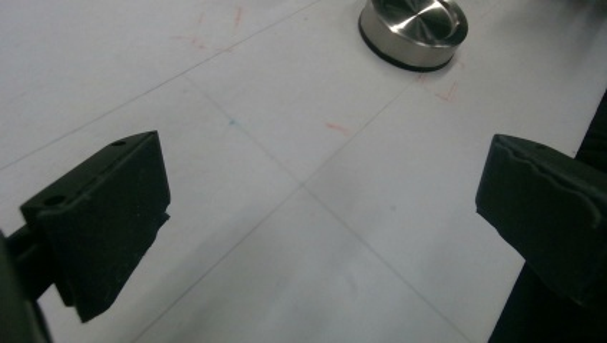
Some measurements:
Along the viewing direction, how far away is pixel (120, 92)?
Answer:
16.0 centimetres
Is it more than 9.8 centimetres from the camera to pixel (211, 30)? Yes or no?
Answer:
Yes
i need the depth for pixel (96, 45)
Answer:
17.1 centimetres
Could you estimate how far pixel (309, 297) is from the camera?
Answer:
13.2 centimetres
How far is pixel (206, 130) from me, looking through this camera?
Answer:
16.0 centimetres
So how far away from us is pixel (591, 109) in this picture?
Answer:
22.8 centimetres
